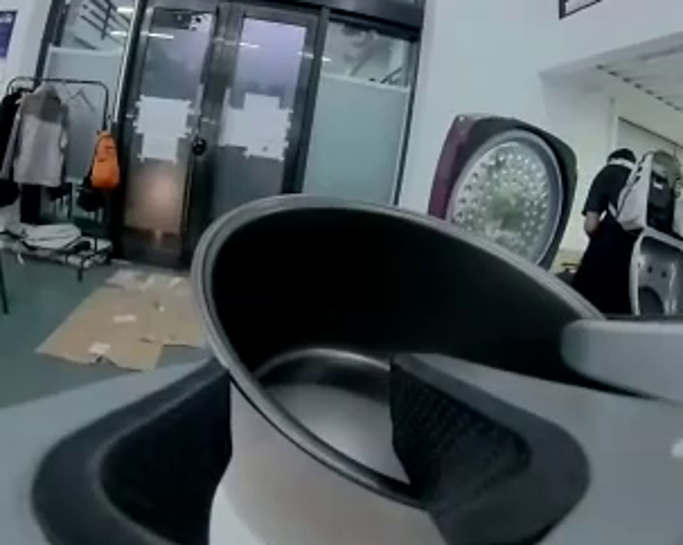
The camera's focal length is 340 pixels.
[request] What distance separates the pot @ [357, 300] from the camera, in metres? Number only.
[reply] 0.185
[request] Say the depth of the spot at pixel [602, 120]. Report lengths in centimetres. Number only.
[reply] 293.6
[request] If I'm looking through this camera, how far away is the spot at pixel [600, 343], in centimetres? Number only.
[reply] 15.2
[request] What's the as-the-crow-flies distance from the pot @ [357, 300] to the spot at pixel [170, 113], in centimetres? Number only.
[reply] 303.4
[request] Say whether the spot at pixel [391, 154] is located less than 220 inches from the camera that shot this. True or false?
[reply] true
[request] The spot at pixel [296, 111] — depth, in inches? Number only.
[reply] 105.3
